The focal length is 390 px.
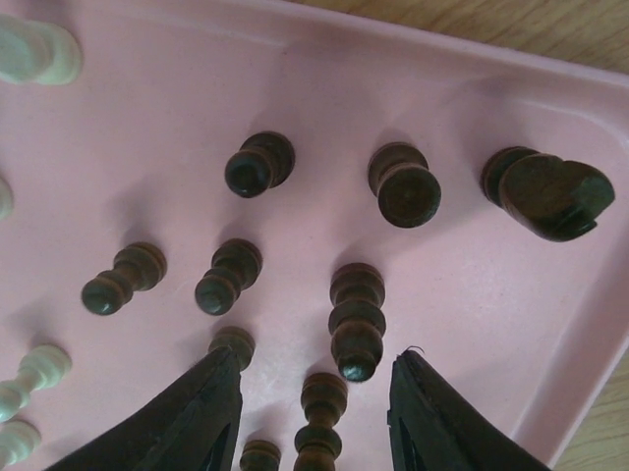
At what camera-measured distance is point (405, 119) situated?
0.346 ft

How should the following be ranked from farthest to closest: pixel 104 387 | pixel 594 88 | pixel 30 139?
pixel 104 387, pixel 30 139, pixel 594 88

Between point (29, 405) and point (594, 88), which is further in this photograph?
point (29, 405)

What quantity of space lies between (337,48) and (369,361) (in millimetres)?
78

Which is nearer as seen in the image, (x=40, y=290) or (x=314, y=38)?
(x=314, y=38)

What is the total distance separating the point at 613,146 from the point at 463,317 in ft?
0.21

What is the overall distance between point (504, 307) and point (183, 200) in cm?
10.7

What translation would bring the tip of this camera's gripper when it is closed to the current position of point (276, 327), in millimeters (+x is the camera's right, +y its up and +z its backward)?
(-14, 2, -38)

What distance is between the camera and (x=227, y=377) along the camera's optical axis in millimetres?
83

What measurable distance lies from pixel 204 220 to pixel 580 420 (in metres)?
0.13

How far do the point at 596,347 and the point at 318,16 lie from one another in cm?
12.3

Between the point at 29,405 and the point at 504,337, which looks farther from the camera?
the point at 29,405

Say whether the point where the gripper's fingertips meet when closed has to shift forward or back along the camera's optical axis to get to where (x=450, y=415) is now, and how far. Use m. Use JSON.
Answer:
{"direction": "back", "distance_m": 0.034}

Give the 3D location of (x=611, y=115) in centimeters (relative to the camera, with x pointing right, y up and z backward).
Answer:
(7.6, 3.1, -9.8)

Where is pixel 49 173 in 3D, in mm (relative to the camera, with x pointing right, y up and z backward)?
(-85, 20, -122)

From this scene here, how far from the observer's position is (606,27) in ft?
0.31

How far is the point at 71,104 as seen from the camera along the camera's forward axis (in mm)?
113

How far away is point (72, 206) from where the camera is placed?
0.411 feet

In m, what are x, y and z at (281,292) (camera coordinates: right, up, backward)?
(-0.011, -0.019, -0.129)

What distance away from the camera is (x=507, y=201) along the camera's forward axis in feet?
0.29

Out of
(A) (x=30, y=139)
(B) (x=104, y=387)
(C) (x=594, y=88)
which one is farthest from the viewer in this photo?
(B) (x=104, y=387)

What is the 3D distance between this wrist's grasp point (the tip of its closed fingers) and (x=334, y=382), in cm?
4.5

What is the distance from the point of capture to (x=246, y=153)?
0.291 feet

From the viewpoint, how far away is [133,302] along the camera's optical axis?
0.447 ft

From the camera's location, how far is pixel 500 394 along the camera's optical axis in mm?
134

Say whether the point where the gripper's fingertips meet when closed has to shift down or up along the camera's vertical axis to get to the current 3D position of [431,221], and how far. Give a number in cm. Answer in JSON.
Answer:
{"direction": "up", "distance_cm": 3.8}
